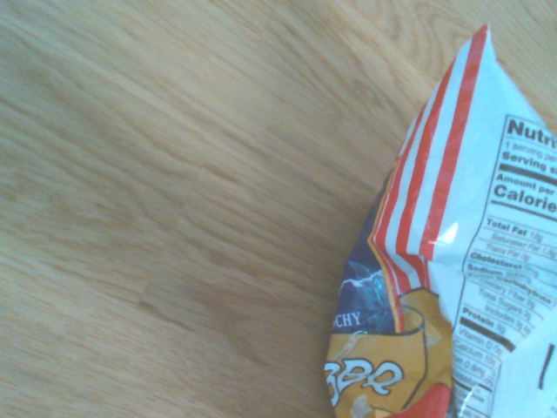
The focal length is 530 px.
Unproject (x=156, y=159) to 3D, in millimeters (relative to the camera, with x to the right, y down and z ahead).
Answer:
(-38, -14, 163)

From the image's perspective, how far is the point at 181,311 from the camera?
0.160 metres

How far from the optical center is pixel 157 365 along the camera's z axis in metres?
0.154

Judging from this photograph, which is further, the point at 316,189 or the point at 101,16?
the point at 316,189

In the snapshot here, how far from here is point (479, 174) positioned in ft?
0.413

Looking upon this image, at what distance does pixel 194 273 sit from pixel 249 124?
56 millimetres

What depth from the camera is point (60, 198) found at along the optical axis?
0.146 m

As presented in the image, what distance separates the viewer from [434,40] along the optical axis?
253 millimetres

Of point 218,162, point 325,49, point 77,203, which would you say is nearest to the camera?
point 77,203

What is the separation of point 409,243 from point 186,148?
0.251ft

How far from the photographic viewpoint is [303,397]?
180 mm

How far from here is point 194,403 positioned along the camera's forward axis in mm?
158

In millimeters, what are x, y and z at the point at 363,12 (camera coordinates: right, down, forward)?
(36, -82, 227)

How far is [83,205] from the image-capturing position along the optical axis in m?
0.149

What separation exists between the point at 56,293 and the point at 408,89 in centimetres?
16.9

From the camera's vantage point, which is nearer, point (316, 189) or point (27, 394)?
point (27, 394)

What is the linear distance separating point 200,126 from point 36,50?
0.052 metres
